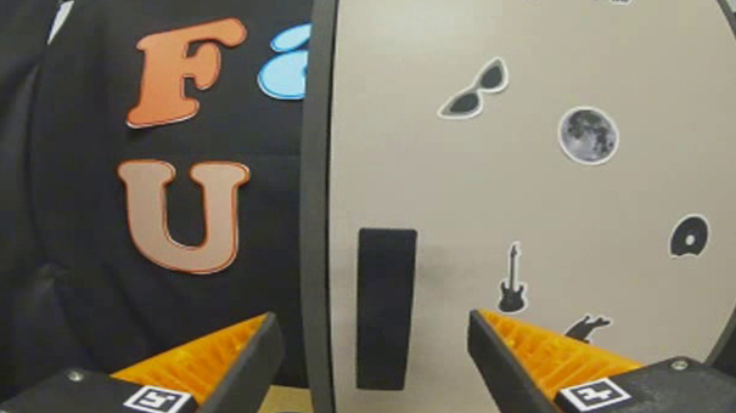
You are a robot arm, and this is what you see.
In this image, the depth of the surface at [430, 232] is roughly 9.0 inches.
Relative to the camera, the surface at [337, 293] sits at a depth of 9.3 inches.
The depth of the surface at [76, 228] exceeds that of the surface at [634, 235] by 20.6 inches.
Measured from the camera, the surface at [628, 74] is 7.9 inches away.
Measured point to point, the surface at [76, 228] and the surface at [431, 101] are 39.0 inches apart.
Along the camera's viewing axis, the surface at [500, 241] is 9.0 inches out.
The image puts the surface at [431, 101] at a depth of 8.6 inches.
